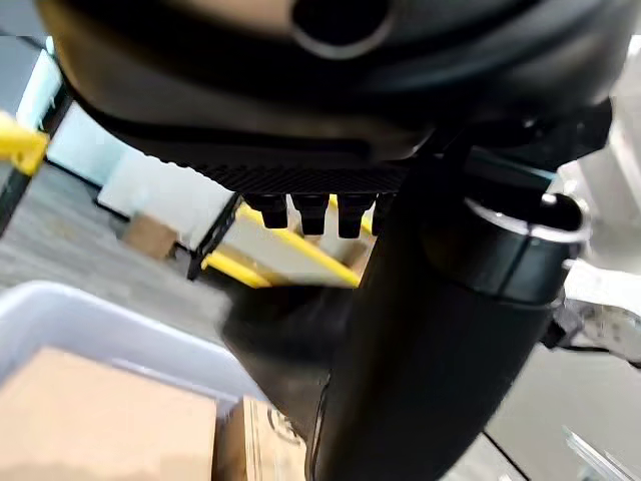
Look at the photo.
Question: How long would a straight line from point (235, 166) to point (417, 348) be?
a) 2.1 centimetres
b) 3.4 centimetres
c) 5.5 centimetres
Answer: c) 5.5 centimetres

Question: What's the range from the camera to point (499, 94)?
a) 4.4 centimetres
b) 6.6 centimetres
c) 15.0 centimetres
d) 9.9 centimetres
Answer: a) 4.4 centimetres

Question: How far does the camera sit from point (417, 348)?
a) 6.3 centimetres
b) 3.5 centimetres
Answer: a) 6.3 centimetres

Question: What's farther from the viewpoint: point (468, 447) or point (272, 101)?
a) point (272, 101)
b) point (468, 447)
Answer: b) point (468, 447)

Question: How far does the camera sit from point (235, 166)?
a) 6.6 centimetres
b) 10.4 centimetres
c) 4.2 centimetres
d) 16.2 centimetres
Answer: a) 6.6 centimetres

